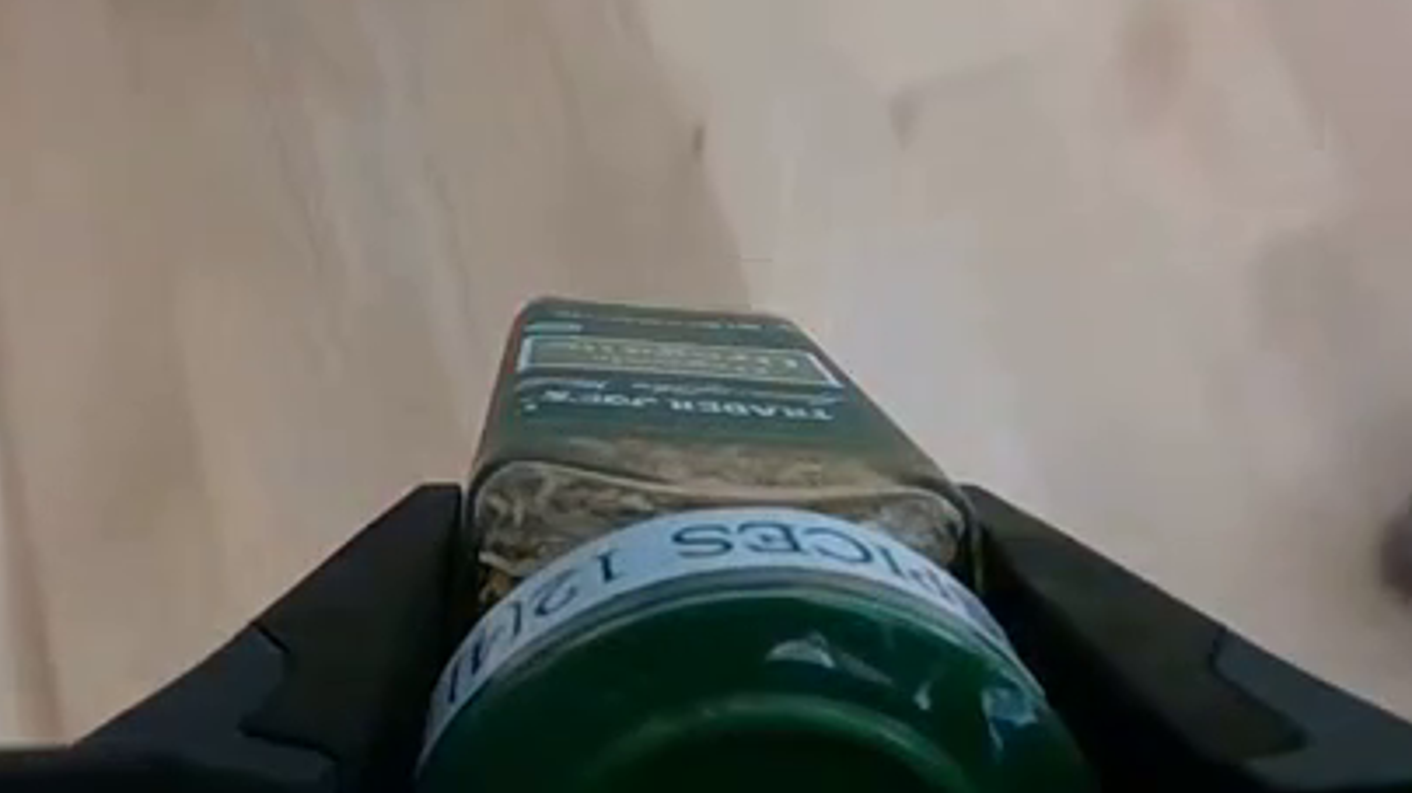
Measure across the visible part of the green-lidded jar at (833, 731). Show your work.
Real span ≈ 3.8 cm
Endpoints: (426, 735), (1062, 730)
Apparent span = √((1062 − 426)² + (735 − 730)²) = 636 px
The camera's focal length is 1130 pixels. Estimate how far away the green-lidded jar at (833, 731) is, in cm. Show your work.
Distance from the camera = focal length × real span / apparent span = 1130 × 3.8 / 636 = 6.8 cm
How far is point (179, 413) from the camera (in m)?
0.284
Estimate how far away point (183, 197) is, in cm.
30.0
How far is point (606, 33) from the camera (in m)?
0.296
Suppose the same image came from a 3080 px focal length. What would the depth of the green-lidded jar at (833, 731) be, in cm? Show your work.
Distance from the camera = focal length × real span / apparent span = 3080 × 3.8 / 636 = 18.4 cm
